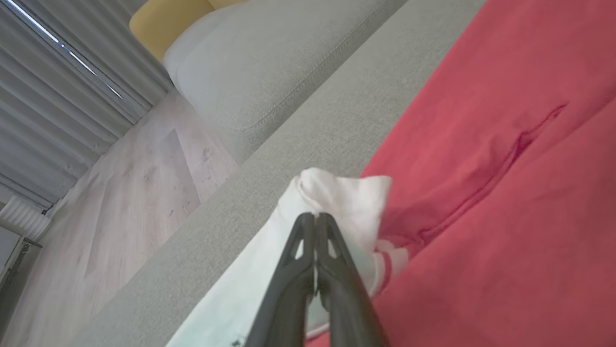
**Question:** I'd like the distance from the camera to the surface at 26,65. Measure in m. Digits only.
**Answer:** 2.586

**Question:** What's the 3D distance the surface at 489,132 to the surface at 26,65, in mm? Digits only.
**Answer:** 3718

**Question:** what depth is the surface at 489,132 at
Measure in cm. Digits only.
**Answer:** 12.7

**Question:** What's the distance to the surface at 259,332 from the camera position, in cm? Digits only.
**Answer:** 5.9

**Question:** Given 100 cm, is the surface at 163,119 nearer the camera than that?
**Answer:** Nope

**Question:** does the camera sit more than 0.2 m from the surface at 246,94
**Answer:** Yep

